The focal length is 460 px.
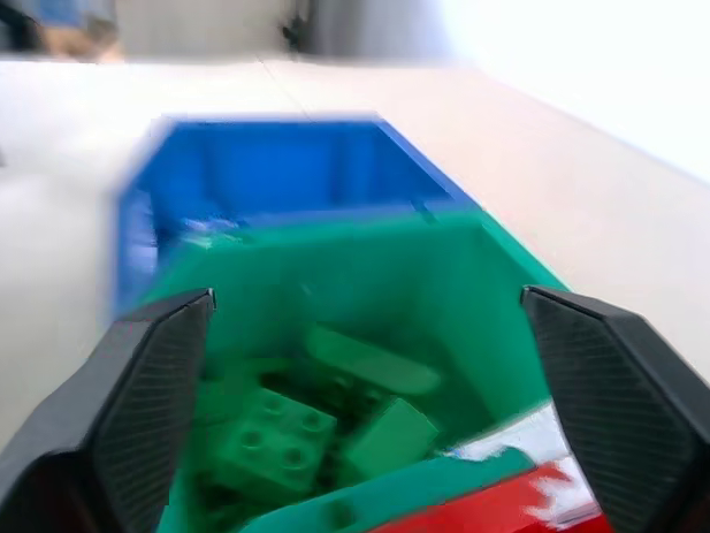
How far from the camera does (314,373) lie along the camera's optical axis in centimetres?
19.5

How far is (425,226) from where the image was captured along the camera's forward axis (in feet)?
0.68

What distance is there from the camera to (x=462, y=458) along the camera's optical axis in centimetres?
12.0

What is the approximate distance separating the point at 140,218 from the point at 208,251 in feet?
0.28

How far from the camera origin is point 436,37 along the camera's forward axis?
880 mm

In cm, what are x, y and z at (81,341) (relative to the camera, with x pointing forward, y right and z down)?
(21.9, -13.5, 3.7)

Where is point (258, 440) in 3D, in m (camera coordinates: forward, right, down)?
(0.158, -0.034, 0.061)

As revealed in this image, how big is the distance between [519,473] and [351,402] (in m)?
0.09

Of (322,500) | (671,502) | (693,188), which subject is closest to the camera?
(671,502)

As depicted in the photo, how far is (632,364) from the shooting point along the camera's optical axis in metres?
0.07

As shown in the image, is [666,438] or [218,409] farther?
[218,409]

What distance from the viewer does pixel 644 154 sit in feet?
1.81

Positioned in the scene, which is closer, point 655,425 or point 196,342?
point 655,425

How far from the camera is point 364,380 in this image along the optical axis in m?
0.19

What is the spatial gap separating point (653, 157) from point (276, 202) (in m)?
0.49

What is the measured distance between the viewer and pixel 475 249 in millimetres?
218

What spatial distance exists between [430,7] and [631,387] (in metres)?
0.97

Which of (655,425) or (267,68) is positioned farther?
(267,68)

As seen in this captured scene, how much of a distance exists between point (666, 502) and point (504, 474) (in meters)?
0.06

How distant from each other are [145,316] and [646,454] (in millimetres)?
79

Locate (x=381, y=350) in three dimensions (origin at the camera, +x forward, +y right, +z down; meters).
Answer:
(0.199, 0.011, 0.036)

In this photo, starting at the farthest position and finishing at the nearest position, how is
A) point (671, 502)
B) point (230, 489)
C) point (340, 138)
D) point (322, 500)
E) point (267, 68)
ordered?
point (267, 68) > point (340, 138) > point (230, 489) > point (322, 500) > point (671, 502)

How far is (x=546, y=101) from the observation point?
67.7cm
